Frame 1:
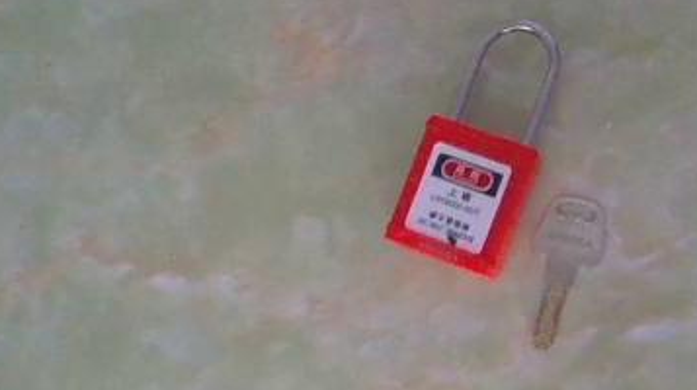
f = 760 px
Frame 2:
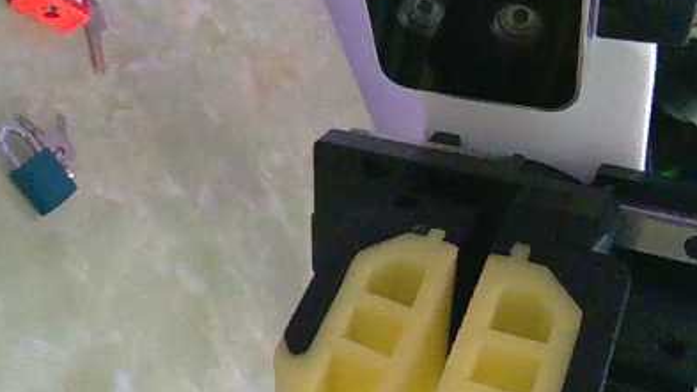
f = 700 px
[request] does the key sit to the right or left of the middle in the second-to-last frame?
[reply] Right.
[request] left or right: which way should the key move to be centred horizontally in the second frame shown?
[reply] Right.
